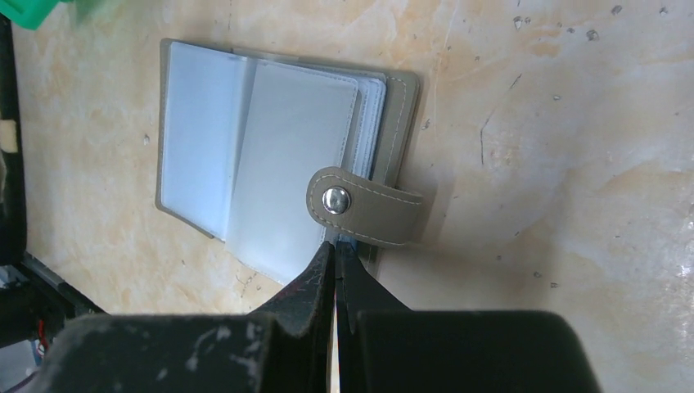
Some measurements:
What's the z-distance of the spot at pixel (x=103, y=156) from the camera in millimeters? 287 millimetres
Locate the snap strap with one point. (x=364, y=205)
